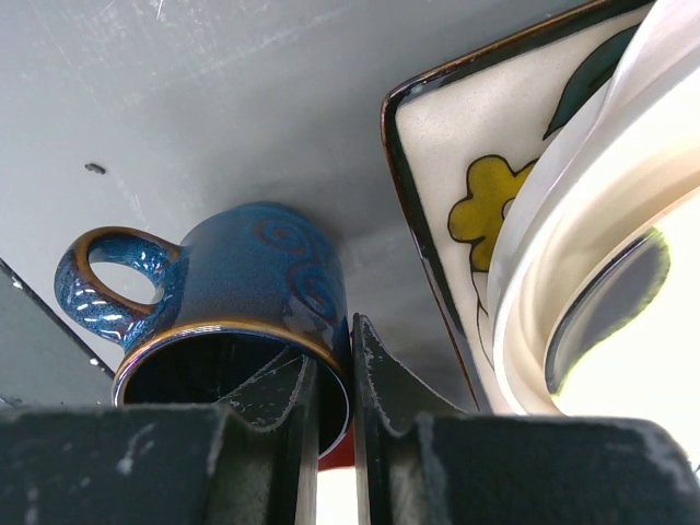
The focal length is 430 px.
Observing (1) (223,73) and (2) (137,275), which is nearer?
(1) (223,73)

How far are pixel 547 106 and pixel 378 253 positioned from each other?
0.271 feet

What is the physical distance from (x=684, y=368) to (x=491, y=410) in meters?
0.084

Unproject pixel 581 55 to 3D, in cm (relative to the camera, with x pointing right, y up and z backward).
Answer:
(6.8, 6.2, -12.5)

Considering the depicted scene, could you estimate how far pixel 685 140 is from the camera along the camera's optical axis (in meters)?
0.104

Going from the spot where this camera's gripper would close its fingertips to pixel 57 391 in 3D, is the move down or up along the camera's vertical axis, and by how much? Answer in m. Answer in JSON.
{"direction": "down", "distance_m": 0.048}

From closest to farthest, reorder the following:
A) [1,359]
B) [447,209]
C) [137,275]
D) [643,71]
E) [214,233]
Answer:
[643,71], [214,233], [447,209], [137,275], [1,359]

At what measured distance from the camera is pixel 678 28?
3.86 inches

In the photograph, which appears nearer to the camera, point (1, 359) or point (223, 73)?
point (223, 73)

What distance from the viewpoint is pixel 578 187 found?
99 millimetres

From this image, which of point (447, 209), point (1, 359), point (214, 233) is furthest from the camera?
point (1, 359)

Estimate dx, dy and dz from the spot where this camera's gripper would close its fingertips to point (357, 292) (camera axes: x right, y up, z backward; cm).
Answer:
(0.7, 0.8, -4.6)

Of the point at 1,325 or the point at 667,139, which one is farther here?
the point at 1,325

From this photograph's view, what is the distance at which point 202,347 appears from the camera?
140mm

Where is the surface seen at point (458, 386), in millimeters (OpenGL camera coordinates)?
(59, -65, -231)

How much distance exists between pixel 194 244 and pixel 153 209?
52 millimetres

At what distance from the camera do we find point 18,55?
140 mm

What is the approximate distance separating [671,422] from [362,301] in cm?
14.4

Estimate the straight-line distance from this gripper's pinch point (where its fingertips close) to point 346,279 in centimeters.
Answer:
4.4

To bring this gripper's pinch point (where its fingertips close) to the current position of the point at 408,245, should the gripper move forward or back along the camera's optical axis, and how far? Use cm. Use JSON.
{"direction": "forward", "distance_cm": 3.2}

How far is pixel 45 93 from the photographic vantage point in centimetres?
14.6

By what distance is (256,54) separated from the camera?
13.9cm

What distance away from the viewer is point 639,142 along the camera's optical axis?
0.102 metres

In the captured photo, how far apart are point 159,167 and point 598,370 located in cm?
18.9

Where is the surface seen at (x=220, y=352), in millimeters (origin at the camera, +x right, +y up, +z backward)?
(-44, -29, -145)

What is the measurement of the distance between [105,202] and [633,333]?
0.211 m

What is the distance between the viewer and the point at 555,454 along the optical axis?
32 millimetres
